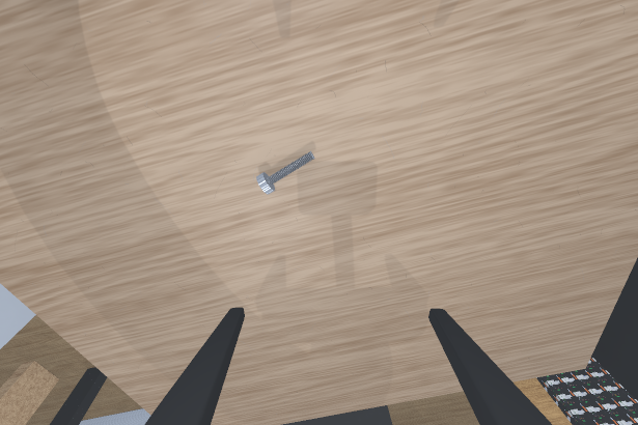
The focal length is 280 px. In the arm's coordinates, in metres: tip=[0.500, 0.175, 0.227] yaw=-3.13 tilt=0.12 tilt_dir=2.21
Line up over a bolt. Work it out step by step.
Bolt: pixel (270, 179)
Where the gripper would land: (313, 179)
Gap right in the picture ~ -0.050 m
Gap up in the picture ~ 0.008 m
Picture right, in the arm's axes = (cos(yaw), sin(yaw)) = (cos(-3.13), sin(-3.13)) = (-1.000, -0.012)
Picture up, in the arm's axes = (-sin(yaw), cos(yaw)) = (0.012, -1.000)
Move = gap right * picture right + gap up * picture up = -0.050 * (-1.000, -0.012) + 0.008 * (0.012, -1.000) = (0.050, -0.007) m
Goal = tip + move = (0.500, 0.175) + (0.050, -0.007) = (0.550, 0.168) m
Distance to move = sqrt(0.050**2 + (-0.007)**2) = 0.050 m
Lined up already (within 0.02 m)? 0.050 >= 0.02, so no
